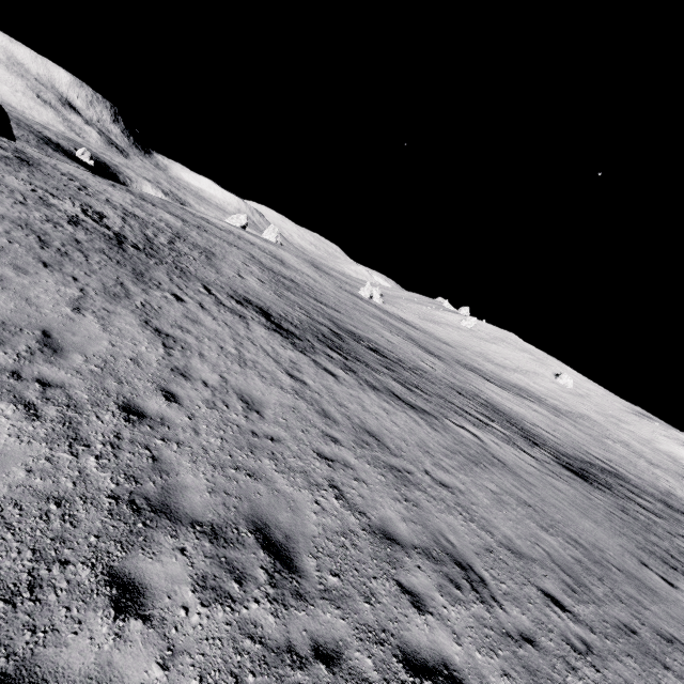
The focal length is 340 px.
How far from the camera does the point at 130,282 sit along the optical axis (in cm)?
1212

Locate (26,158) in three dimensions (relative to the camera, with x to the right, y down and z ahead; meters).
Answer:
(-21.83, -12.67, 23.64)

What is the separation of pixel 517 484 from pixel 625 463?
113ft

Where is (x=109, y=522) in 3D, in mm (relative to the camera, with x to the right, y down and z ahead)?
(-2806, 2174, 4129)

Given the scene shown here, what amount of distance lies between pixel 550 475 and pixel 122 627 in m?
19.1

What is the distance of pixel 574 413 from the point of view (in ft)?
177

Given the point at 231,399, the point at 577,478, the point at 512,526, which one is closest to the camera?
the point at 231,399

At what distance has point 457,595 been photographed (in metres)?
5.97

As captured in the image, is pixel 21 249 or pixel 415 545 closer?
pixel 415 545

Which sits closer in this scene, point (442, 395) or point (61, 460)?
point (61, 460)

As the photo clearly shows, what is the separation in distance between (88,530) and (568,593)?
31.7ft

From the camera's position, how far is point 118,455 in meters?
5.07

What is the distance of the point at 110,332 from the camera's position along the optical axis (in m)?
8.23

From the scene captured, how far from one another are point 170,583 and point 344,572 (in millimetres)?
2525

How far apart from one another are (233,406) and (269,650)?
496cm

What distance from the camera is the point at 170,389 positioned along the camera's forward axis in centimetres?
733

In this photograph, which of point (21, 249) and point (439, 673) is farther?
point (21, 249)

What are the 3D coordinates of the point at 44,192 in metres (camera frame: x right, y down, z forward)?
(-15.16, -7.59, 17.42)

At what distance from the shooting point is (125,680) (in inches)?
117

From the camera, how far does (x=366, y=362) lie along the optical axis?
1955 centimetres

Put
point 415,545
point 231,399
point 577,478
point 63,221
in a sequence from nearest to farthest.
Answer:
point 415,545, point 231,399, point 63,221, point 577,478

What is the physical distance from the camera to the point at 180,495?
16.4 ft

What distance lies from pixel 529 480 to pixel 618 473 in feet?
71.3
